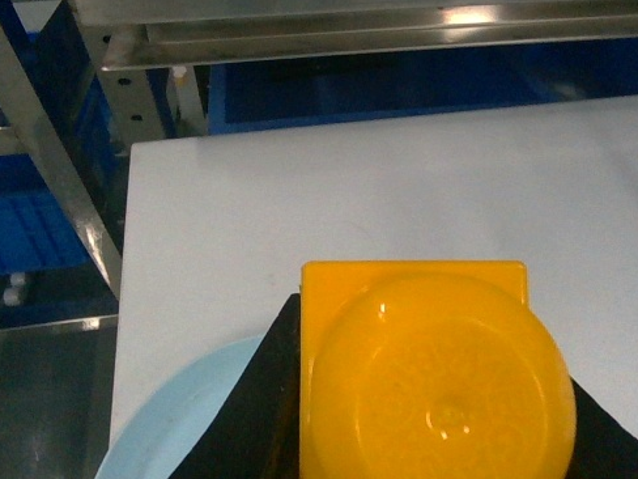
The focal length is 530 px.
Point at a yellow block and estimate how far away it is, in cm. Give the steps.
Location: (428, 376)
Opposite edges: (303, 387), (571, 387)
Size in the image = 571 - 303 = 268 px
Physical size ≈ 3.3 cm
Distance from the camera = focal length × physical size / size in the image = 530 × 3.3 / 268 = 6.5 cm
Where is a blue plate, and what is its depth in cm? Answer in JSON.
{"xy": [164, 449], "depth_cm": 27.0}
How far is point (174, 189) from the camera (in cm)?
38.3
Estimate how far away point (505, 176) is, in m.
0.402
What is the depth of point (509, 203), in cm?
38.5
